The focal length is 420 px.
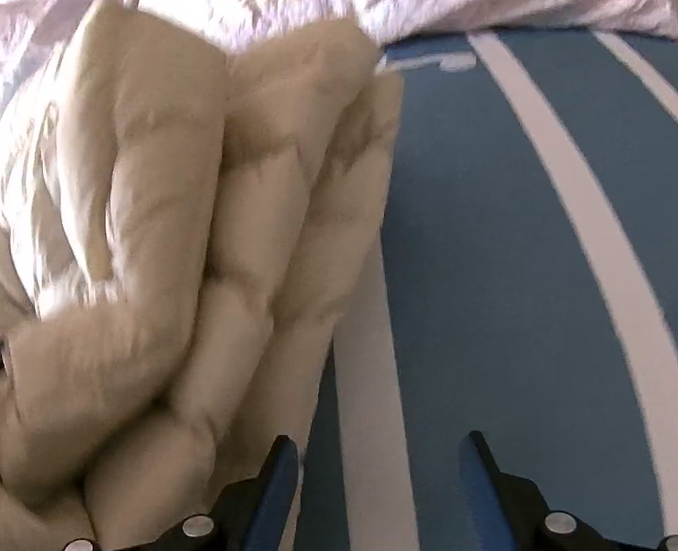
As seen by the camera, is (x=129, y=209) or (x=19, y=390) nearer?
(x=19, y=390)

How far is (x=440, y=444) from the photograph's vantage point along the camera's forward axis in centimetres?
15.9

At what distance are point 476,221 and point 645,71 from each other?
234mm

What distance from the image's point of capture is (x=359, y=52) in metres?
0.17

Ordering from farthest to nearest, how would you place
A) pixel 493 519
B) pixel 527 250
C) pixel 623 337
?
pixel 527 250 → pixel 623 337 → pixel 493 519

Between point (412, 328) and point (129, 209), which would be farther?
point (412, 328)

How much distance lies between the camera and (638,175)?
19.9cm

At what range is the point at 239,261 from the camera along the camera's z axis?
0.429ft

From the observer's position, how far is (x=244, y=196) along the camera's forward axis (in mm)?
136

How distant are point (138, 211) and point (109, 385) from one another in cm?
5.0

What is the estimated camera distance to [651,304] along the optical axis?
0.525 feet

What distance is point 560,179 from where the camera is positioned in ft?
0.70

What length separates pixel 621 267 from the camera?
175mm

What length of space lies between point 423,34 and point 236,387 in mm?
354

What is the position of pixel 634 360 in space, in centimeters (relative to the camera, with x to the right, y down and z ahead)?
(12.7, 3.3, 15.0)

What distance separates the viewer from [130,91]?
12.0 cm

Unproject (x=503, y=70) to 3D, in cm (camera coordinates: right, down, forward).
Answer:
(12.1, -16.3, 28.6)

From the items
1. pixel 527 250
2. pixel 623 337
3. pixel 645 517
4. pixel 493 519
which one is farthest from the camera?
pixel 527 250

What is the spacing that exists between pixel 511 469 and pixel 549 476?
1.6cm

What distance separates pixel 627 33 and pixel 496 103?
8.26 inches

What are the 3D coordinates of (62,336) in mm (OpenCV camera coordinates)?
(-81, 14, 104)

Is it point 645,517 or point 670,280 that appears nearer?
point 645,517

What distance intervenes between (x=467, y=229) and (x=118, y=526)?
0.20m
